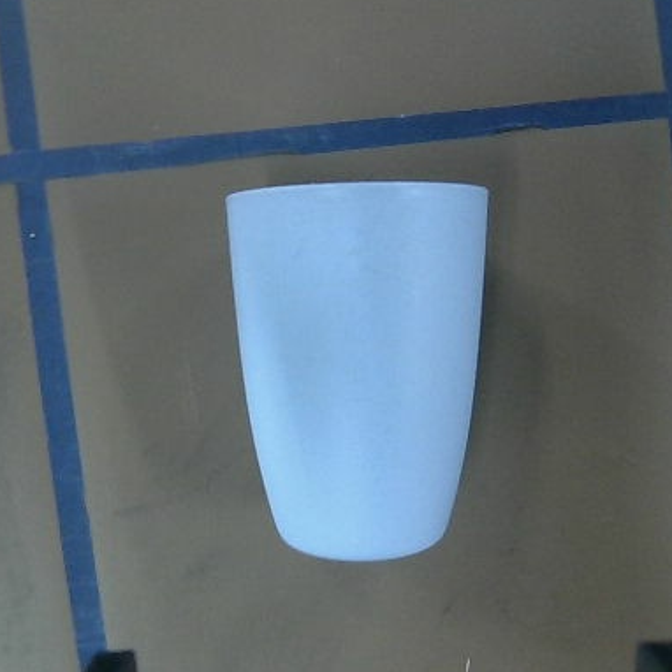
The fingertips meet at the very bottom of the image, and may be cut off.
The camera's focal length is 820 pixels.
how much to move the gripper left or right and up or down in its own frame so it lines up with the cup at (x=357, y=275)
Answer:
left: 3 millimetres, then up: 77 millimetres
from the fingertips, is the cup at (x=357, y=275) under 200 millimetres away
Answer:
yes
